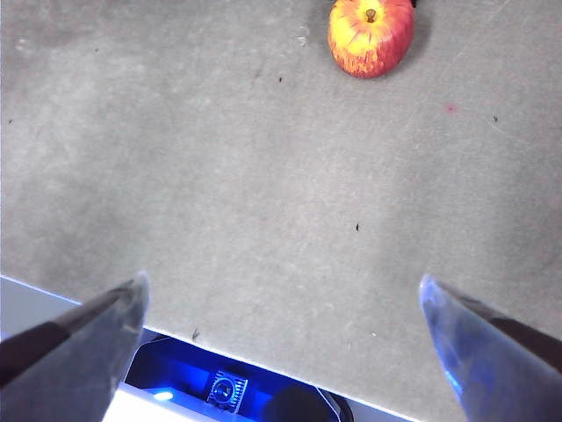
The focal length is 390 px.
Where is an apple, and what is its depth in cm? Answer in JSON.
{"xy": [370, 31], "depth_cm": 31.2}
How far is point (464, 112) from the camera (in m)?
0.342
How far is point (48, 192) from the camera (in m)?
0.396
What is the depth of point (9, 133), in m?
0.428
